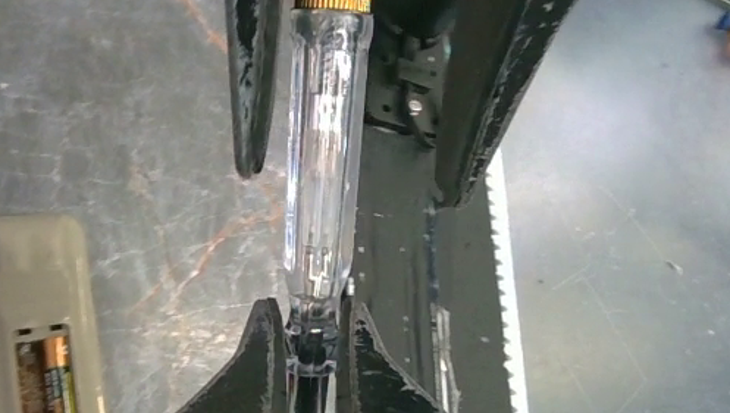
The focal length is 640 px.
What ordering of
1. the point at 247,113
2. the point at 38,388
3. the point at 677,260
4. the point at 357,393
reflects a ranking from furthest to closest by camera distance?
the point at 677,260
the point at 38,388
the point at 247,113
the point at 357,393

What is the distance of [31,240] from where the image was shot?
0.28 m

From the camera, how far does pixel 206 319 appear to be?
1.066 feet

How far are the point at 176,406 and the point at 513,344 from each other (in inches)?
8.74

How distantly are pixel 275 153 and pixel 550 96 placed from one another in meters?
0.26

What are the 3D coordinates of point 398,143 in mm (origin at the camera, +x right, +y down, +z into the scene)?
(22, -42, 435)

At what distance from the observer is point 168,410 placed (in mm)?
299

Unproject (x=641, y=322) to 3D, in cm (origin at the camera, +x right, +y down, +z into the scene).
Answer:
(20.8, 8.8, 49.0)

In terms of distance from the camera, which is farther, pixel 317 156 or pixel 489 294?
pixel 489 294

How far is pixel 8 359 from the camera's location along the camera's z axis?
0.844ft

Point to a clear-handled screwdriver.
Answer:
(325, 143)

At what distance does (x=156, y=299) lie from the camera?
31.6 centimetres

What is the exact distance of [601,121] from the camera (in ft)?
1.82

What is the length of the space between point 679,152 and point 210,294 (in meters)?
0.46

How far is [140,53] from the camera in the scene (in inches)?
14.23

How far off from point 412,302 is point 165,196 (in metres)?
0.16

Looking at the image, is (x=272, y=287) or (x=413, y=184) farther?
(x=413, y=184)

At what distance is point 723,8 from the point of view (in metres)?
0.74
